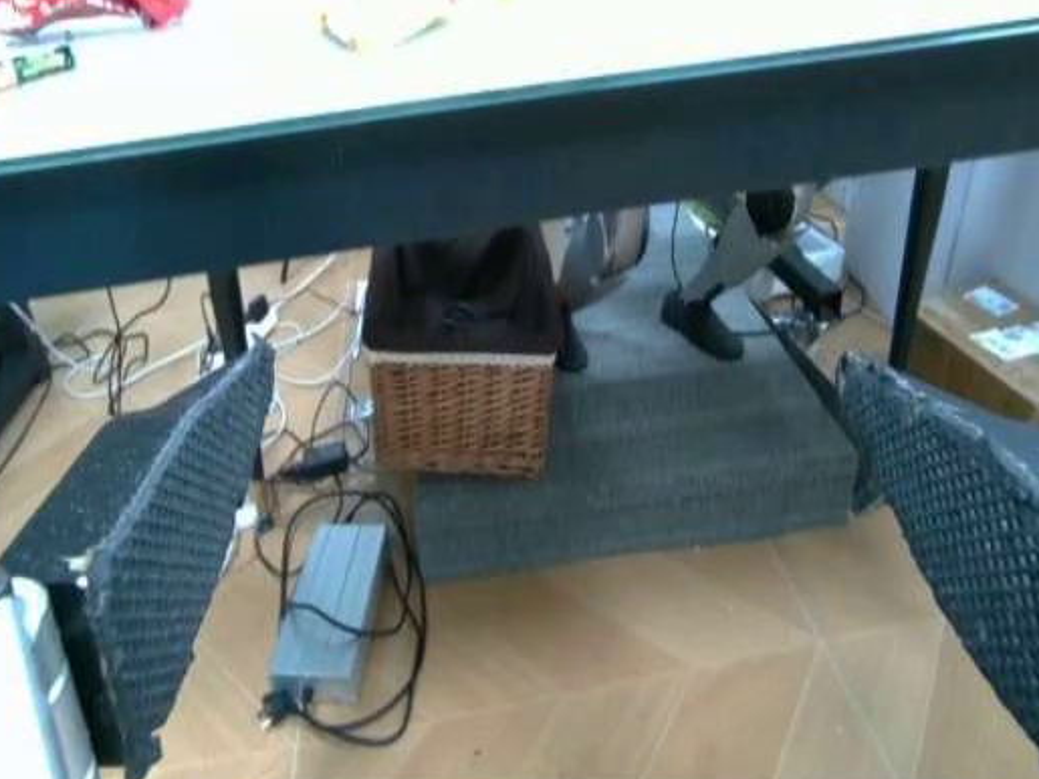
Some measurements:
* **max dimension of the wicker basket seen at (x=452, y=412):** 11.4 inches
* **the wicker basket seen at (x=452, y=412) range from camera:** 42.6 inches
